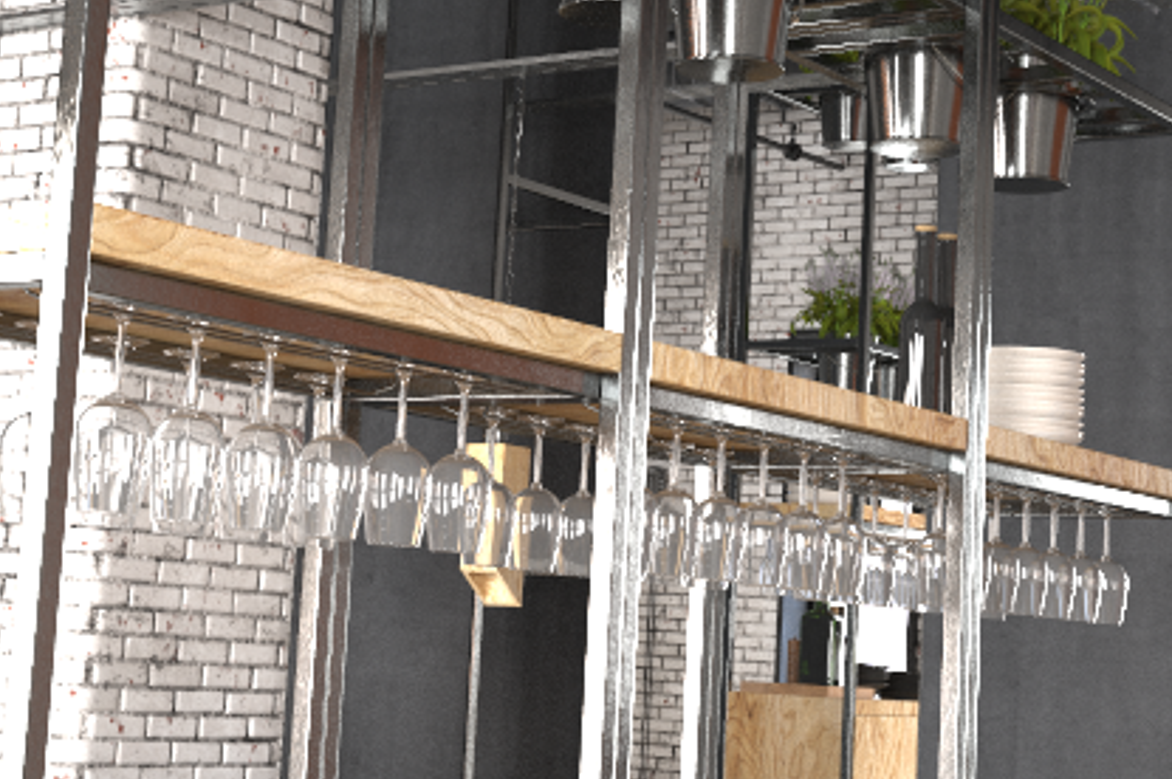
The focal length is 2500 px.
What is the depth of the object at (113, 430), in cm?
356.0
